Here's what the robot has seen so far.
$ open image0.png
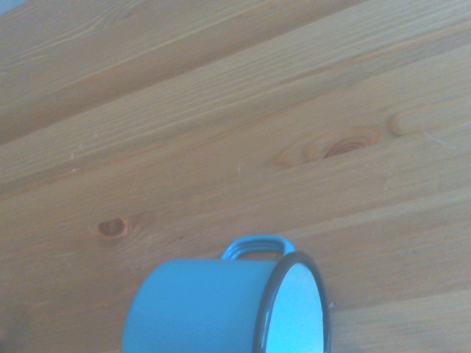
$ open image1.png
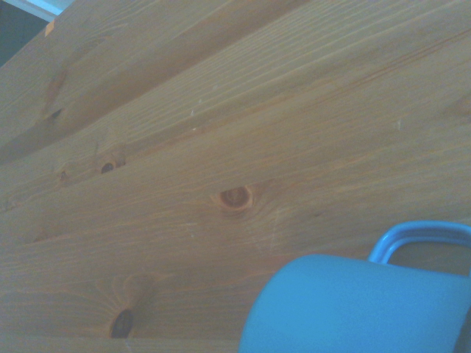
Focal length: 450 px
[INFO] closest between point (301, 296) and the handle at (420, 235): point (301, 296)
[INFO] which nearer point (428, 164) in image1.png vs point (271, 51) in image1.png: point (428, 164) in image1.png
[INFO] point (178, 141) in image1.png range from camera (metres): 0.323
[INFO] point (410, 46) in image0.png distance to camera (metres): 0.290
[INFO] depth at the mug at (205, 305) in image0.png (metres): 0.197
